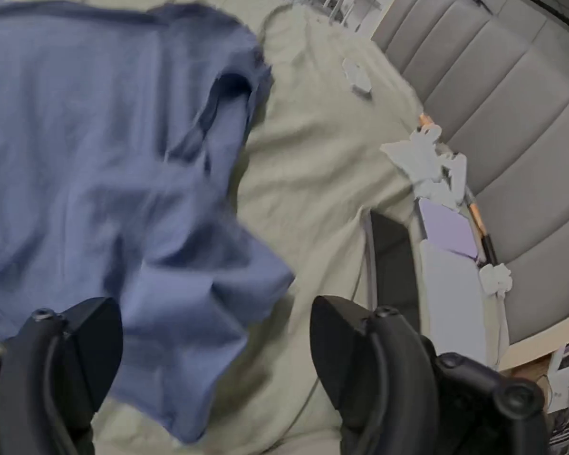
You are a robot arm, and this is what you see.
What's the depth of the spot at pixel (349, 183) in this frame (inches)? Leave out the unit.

12.6

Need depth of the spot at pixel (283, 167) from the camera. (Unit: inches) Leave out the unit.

10.9

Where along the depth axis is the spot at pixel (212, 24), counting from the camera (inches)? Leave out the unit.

13.7

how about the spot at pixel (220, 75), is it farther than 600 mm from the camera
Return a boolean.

False

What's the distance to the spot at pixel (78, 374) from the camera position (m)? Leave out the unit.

0.058

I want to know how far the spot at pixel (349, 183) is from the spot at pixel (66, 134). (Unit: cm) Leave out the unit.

30.7

